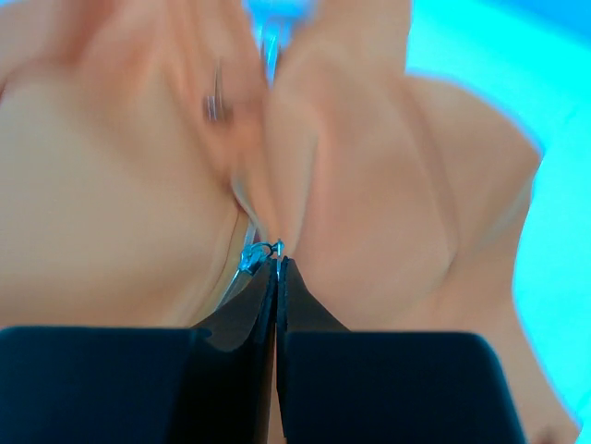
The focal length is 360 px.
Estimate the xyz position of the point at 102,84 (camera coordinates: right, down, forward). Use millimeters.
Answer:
(-148, -109, 273)

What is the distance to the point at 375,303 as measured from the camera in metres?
0.247

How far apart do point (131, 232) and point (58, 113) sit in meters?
0.109

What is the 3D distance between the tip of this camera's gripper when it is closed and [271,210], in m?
0.110

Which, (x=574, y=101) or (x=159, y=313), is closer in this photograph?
(x=159, y=313)

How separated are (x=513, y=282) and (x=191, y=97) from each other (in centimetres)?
28.4

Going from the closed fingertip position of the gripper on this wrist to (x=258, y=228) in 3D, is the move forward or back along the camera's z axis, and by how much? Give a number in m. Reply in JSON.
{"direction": "forward", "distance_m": 0.103}

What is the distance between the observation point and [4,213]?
0.251 metres

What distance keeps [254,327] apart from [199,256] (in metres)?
0.179

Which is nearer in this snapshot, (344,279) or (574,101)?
(344,279)

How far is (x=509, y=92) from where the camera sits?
304 mm

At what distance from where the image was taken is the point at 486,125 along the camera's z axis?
273 mm

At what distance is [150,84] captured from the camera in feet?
0.891

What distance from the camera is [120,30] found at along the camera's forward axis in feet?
0.925

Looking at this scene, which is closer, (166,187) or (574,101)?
(166,187)

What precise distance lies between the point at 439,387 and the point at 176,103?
0.280 m

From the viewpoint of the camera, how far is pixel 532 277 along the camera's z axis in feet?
0.923

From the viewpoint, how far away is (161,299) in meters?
0.247

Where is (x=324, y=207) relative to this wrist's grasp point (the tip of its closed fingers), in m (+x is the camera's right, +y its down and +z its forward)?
(0.027, -0.031, 0.106)

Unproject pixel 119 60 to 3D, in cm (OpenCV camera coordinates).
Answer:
(-13.7, -12.9, 27.8)

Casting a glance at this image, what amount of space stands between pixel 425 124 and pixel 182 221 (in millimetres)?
191

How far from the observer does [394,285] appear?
24.9 cm

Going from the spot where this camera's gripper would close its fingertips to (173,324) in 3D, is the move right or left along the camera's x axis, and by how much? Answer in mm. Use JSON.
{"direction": "left", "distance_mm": 77}

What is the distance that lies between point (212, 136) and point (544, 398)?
0.986ft

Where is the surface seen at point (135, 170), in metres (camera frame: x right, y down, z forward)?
(-0.116, -0.041, 0.259)
